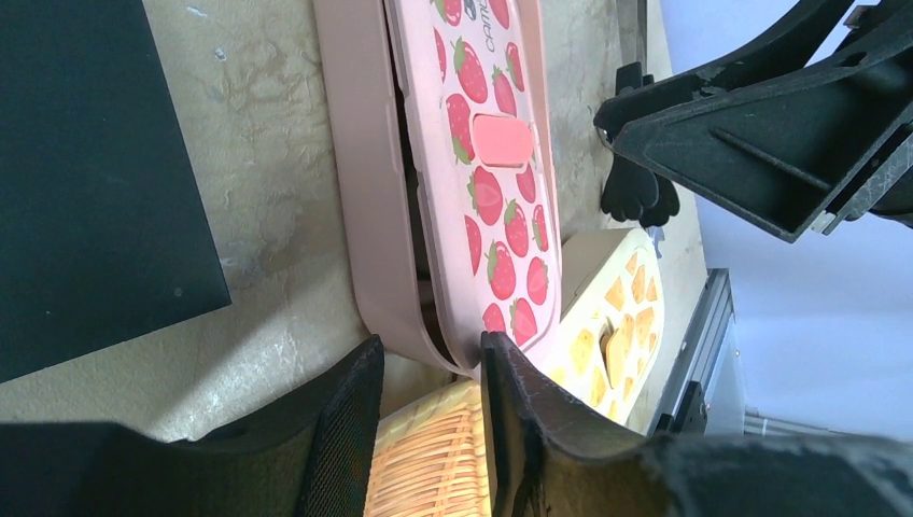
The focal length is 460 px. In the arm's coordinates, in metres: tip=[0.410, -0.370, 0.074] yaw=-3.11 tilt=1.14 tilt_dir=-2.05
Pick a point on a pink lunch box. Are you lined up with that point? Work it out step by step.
Pink lunch box: at (438, 108)
Spot straight below the gripper: (412, 336)
Error right in the picture ~ -0.005 m (measured parallel to the ground, though from here the point appears right of the landing spot)
Error up in the picture ~ 0.073 m
Picture right, in the arm's axes = (cos(yaw), sin(yaw)) = (cos(-3.11), sin(-3.11)) = (-1.000, -0.032)
Picture up, in the arm's axes = (-sin(yaw), cos(yaw)) = (0.032, -1.000)
Move = error right * picture right + error up * picture up = -0.005 * (-1.000, -0.032) + 0.073 * (0.032, -1.000) = (0.007, -0.073) m
Goal = tip + move = (0.410, -0.370) + (0.007, -0.073) = (0.417, -0.443) m
Distance to move = sqrt(0.007**2 + (-0.073)**2) = 0.073 m
Lined up (within 0.02 m)? 0.073 >= 0.02, so no
